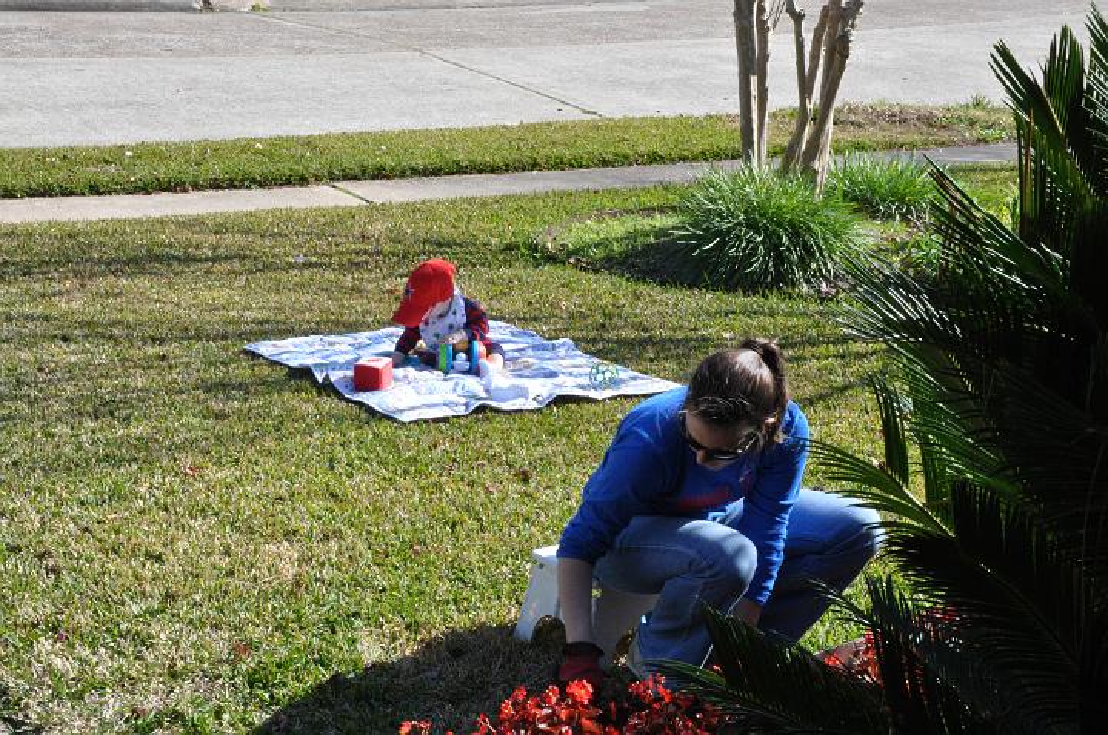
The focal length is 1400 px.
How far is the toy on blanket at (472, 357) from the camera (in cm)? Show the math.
Endpoints: (437, 360), (484, 360)
True size ~ 22.4 cm
Size in pixels = 484 - 437 = 47 px
Distance from the camera = focal length * true size / size in pixels = 1400 * 22.4 / 47 = 667.2 cm
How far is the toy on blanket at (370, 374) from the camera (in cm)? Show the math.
Endpoints: (352, 374), (393, 374)
True size ~ 18.0 cm
Size in pixels = 393 - 352 = 41 px
Distance from the camera = focal length * true size / size in pixels = 1400 * 18.0 / 41 = 614.6 cm
